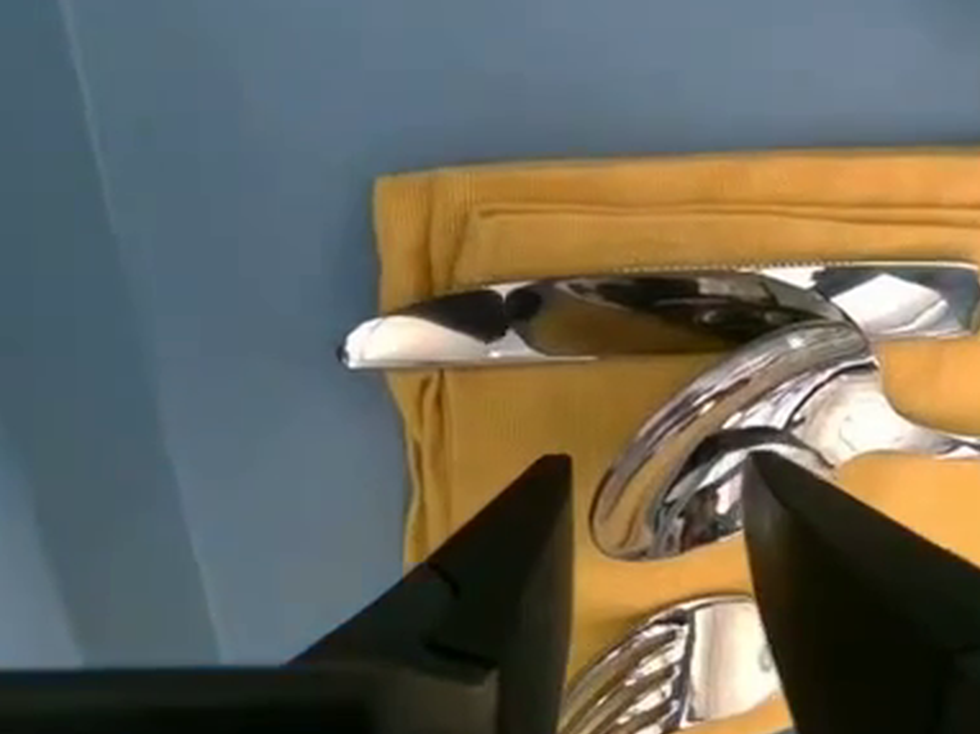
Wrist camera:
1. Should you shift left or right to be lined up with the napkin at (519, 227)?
left
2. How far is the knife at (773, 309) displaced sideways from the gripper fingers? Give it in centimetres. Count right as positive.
1.7
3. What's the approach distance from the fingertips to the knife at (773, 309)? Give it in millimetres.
12
